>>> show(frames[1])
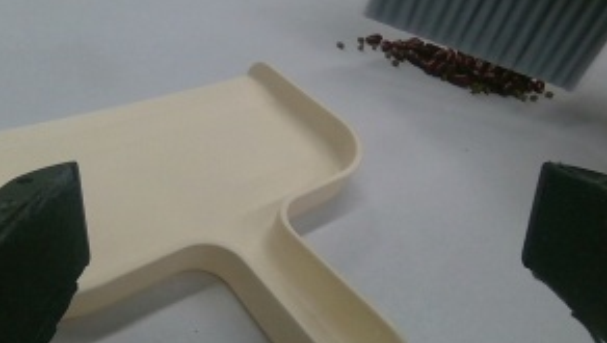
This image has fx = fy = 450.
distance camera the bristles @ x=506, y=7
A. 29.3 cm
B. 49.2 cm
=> A
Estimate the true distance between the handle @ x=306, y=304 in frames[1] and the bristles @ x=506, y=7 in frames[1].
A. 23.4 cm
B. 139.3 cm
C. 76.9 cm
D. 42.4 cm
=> A
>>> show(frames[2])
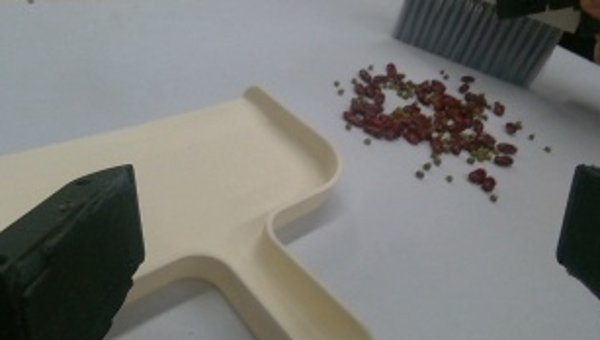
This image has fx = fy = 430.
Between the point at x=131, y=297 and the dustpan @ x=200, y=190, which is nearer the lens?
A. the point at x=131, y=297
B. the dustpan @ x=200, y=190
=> A
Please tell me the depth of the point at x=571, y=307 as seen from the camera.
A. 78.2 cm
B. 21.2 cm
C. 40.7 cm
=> B
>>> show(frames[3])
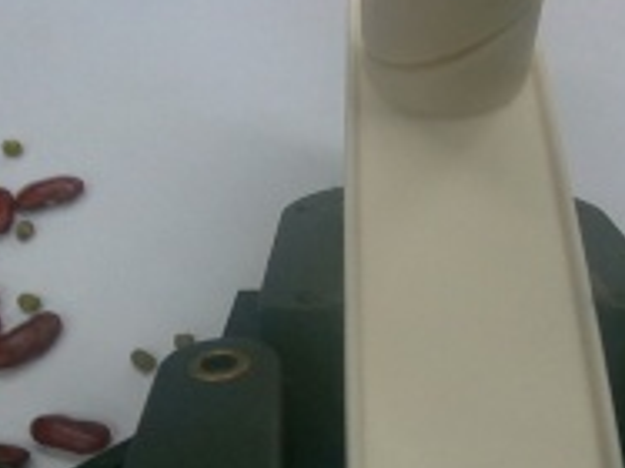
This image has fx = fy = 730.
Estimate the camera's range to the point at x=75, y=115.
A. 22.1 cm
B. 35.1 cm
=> A
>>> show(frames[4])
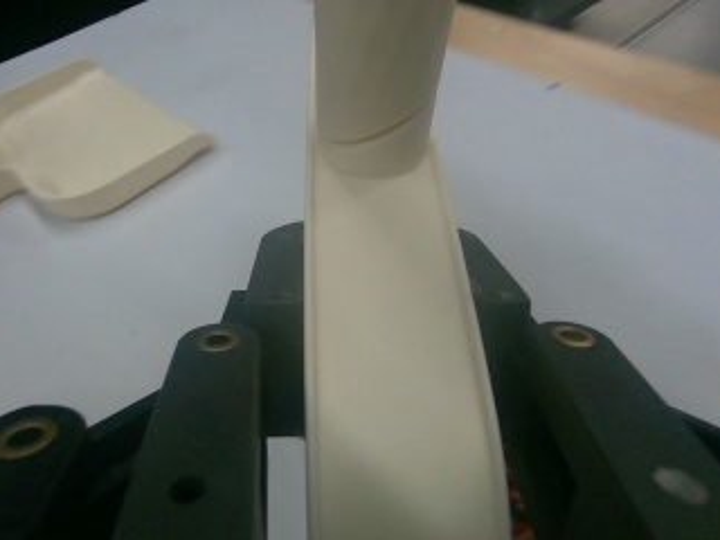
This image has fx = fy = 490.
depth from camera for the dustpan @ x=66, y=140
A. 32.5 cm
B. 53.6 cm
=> A
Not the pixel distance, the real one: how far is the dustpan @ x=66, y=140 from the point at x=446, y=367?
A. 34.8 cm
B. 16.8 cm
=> A
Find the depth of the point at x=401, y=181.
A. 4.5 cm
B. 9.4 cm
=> B
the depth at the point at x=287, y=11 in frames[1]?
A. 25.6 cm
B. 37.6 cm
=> B
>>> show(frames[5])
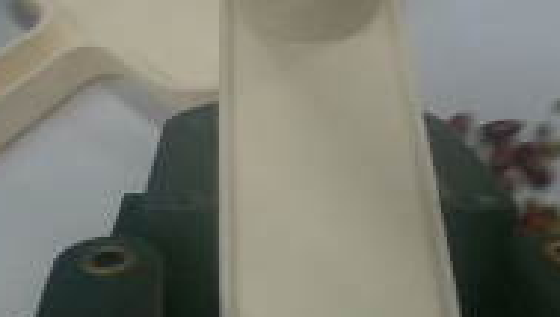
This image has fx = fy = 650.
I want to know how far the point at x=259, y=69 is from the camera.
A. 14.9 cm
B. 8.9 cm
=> B
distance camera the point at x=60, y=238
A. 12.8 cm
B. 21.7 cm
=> B
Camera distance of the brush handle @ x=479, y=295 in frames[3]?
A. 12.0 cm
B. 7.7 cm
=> B
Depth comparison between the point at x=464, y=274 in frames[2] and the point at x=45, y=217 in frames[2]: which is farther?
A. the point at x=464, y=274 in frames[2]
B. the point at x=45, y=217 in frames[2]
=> A
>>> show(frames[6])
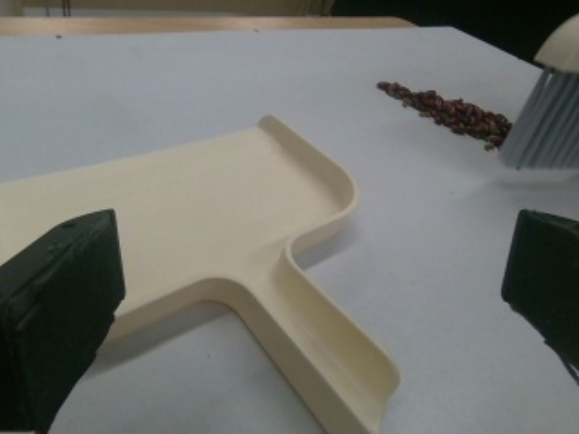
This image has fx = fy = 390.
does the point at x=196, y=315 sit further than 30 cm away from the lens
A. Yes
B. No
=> B
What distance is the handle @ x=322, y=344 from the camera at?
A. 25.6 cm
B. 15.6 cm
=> B
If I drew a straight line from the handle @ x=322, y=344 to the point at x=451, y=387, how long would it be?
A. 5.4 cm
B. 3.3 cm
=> A
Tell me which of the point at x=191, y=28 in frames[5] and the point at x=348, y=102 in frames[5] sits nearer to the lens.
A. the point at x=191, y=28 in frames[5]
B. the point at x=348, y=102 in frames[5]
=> B
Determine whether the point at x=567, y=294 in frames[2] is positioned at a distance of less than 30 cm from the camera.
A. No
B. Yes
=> B
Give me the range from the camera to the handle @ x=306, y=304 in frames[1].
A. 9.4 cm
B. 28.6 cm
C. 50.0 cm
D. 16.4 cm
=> D
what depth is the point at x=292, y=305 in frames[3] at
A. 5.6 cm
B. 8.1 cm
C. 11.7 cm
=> B
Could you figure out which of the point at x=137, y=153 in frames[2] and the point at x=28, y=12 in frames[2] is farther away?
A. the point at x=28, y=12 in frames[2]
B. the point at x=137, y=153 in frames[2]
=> A
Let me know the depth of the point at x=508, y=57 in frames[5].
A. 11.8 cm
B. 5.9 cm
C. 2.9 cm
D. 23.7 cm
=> D
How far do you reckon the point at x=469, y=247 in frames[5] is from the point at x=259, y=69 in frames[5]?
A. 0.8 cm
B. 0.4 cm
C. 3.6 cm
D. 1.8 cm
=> C
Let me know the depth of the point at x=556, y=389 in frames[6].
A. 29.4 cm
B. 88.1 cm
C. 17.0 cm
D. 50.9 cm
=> C
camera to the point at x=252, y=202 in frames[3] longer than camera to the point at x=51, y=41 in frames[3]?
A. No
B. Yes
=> A
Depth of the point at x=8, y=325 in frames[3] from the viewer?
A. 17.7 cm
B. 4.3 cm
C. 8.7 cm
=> A
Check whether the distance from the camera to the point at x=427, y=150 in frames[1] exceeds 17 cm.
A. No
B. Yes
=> B
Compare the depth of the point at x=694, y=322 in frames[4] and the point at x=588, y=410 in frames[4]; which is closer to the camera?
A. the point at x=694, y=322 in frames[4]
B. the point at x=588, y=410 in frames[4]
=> B
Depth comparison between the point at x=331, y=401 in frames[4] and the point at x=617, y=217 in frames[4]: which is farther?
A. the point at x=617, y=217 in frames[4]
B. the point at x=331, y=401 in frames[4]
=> A
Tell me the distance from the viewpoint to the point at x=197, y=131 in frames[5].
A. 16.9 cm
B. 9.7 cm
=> B
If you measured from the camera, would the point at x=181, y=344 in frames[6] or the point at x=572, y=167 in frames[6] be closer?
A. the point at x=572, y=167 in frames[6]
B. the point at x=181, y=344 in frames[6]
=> B
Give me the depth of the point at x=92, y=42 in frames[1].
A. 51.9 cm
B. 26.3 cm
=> B
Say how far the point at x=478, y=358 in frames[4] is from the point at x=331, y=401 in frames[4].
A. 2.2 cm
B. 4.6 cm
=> A
